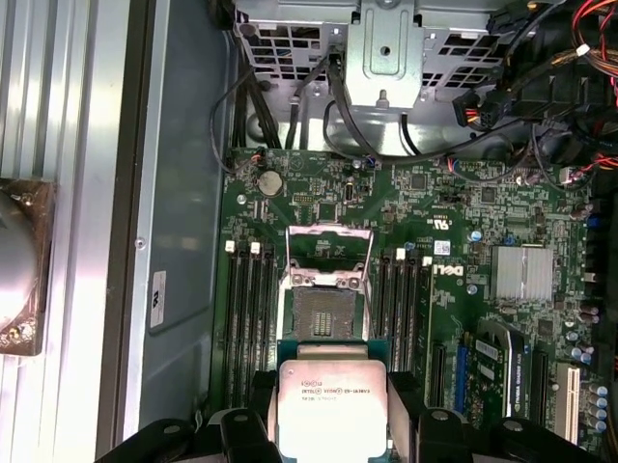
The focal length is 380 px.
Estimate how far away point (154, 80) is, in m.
0.175
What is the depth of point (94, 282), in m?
0.348
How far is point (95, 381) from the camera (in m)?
0.346
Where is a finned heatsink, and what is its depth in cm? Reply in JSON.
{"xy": [521, 271], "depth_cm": 30.2}
